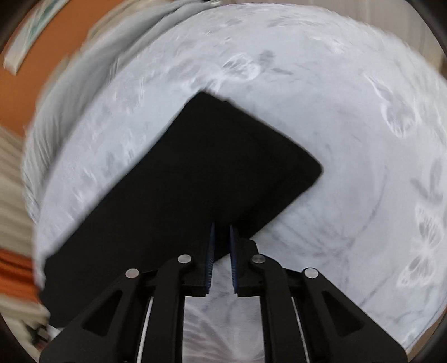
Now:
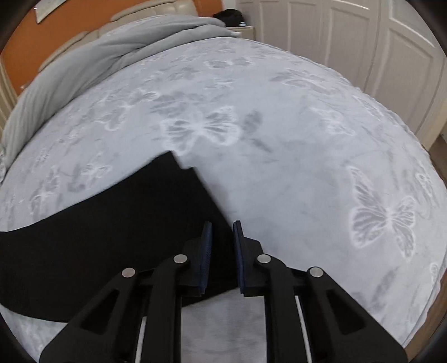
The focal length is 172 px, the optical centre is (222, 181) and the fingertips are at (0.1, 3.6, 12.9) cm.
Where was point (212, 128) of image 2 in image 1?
[232, 72]
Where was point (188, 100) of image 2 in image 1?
[198, 61]
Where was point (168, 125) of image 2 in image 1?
[189, 84]
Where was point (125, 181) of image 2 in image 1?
[160, 142]
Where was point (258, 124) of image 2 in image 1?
[272, 58]
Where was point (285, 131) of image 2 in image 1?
[298, 57]
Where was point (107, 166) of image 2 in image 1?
[141, 134]
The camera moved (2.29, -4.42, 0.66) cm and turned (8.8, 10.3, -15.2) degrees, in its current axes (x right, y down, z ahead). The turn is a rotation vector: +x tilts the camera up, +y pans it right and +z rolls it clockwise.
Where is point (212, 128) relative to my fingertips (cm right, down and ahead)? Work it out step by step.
In image 1: (232, 72)
Lens distortion: too large to triangulate
Depth ≈ 21.5 cm
Right of the camera ≈ -1.3 cm
Down from the camera ≈ -6.8 cm
Offset = (right, down, depth) - fingertips = (-1.3, -6.8, 21.5) - (0.1, 3.6, 12.9) = (-1.4, -10.4, 8.6) cm
Between the fingers? no
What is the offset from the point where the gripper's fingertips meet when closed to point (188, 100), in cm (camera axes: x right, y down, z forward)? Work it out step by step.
In image 1: (198, 61)
Lens distortion: too large to triangulate
Depth ≈ 27.1 cm
Right of the camera ≈ -5.9 cm
Down from the camera ≈ -14.1 cm
Offset = (right, down, depth) - fingertips = (-5.9, -14.1, 27.1) - (0.1, 3.6, 12.9) = (-6.0, -17.7, 14.2) cm
Between the fingers? no
